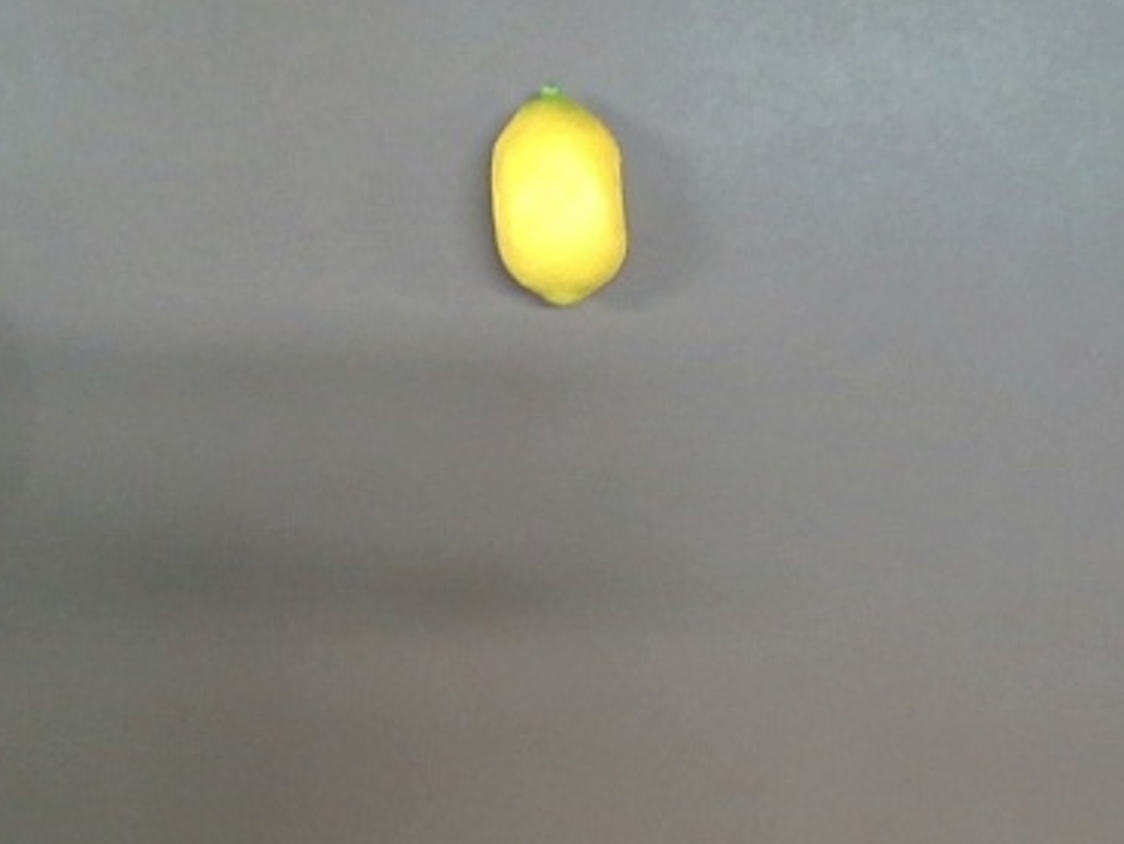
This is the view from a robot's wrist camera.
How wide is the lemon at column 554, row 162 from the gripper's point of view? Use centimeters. 5.3
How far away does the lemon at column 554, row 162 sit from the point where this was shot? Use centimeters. 47.7
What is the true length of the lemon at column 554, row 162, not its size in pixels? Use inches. 3.4
